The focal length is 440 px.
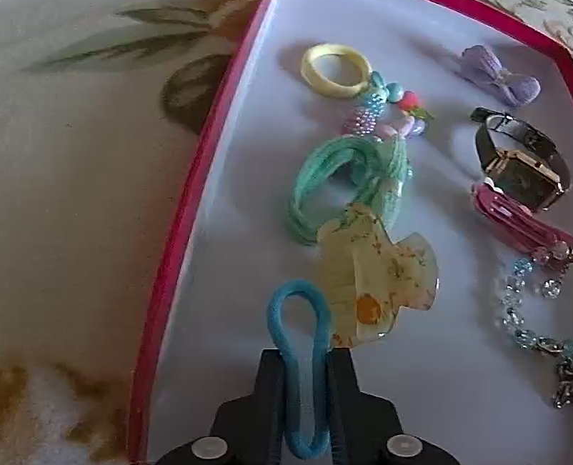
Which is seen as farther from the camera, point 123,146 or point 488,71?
point 488,71

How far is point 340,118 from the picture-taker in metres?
0.20

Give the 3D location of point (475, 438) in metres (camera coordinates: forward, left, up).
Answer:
(0.134, -0.066, -0.072)

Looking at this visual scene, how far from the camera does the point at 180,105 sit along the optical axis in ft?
0.58

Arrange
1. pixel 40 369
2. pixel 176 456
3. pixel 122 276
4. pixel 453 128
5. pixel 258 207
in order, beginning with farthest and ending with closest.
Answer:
pixel 453 128 > pixel 258 207 > pixel 122 276 > pixel 40 369 > pixel 176 456

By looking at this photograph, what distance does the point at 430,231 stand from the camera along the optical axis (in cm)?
17.4

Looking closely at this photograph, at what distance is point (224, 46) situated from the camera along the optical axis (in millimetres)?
203

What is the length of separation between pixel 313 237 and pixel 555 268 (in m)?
0.12

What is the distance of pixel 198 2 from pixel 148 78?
0.08 metres

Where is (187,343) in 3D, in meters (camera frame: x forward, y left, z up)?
(0.131, 0.031, -0.034)

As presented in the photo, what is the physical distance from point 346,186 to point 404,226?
0.093 feet

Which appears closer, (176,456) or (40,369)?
(176,456)

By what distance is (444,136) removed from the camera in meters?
0.21

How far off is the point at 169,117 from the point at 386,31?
0.498ft

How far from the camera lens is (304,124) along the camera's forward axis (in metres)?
0.19

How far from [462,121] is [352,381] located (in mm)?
170

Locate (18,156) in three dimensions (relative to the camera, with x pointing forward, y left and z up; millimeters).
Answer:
(155, 109, 32)

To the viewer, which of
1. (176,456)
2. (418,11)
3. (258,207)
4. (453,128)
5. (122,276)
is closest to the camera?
(176,456)

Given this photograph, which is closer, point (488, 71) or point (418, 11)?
point (488, 71)

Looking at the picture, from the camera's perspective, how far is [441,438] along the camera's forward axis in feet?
0.43

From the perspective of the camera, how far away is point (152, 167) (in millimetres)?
160

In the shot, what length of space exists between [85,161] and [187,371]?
89 mm

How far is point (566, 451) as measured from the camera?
0.13 meters
